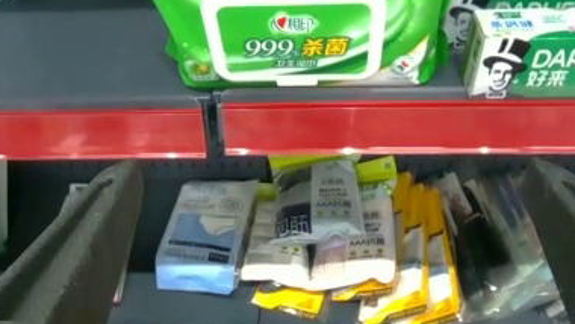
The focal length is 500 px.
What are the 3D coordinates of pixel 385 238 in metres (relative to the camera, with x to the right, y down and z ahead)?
(0.133, 0.107, 0.700)

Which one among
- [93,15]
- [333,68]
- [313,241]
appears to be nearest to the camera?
[333,68]

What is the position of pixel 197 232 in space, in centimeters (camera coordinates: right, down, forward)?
(-14.0, 10.7, 76.1)

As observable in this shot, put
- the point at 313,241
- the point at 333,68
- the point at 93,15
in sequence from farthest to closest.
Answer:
the point at 313,241
the point at 93,15
the point at 333,68

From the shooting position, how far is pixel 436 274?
682 mm

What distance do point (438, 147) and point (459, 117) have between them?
0.087 ft

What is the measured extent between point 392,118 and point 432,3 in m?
0.09

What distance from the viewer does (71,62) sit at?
0.44m

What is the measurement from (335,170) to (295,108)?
39.2cm

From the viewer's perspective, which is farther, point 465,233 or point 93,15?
point 465,233

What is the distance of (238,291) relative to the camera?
0.73 meters

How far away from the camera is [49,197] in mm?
871

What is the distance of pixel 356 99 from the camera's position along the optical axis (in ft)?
1.24

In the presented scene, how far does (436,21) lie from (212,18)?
14.6 cm

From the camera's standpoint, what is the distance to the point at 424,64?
367 millimetres

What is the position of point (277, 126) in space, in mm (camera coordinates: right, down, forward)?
(-9, -26, 386)

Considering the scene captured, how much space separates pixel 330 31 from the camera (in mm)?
333

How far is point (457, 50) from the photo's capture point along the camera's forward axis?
1.304 feet

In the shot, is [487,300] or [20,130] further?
[487,300]

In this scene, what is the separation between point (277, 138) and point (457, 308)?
399 millimetres

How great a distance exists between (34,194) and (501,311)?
77.0 centimetres

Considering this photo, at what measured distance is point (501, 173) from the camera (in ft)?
2.62
